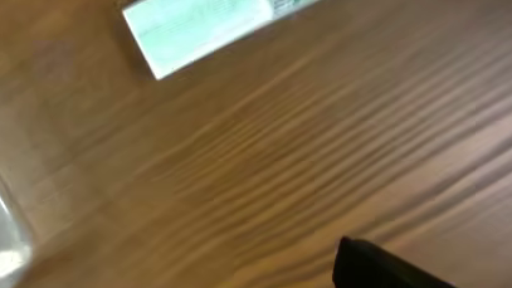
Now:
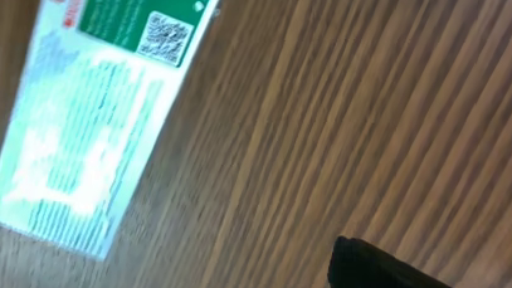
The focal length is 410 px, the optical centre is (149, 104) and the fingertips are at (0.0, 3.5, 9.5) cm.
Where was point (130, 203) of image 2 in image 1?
[201, 57]
